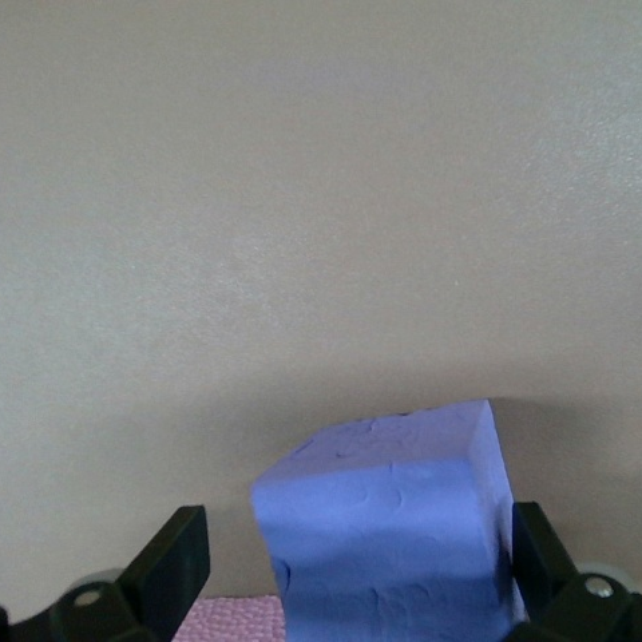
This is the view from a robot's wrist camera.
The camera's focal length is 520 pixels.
Query: Need the left-right offset of the purple block wrt the fingertips. Answer in millimetres.
Result: 8 mm to the right
